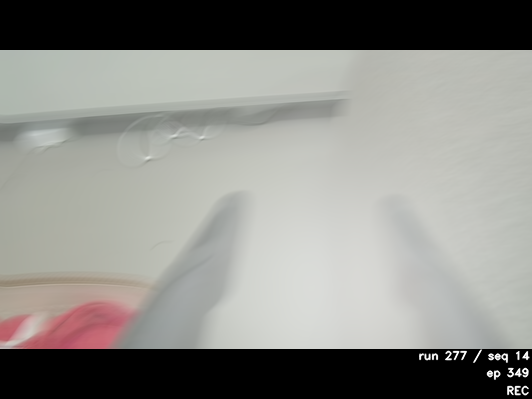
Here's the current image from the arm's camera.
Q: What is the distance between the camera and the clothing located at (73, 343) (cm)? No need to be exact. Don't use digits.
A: Thirty-five centimetres.
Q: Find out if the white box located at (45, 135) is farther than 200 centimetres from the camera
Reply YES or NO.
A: NO.
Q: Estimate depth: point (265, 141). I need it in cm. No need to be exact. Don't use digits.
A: Seventy-four centimetres.
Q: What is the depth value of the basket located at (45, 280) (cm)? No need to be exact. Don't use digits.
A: Thirty-eight centimetres.
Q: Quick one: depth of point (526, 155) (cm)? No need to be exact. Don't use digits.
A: Sixteen centimetres.
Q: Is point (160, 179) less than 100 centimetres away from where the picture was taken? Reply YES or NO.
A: YES.
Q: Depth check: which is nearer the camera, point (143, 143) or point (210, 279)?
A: Point (210, 279).
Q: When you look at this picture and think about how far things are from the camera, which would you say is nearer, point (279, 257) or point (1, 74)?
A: Point (279, 257).
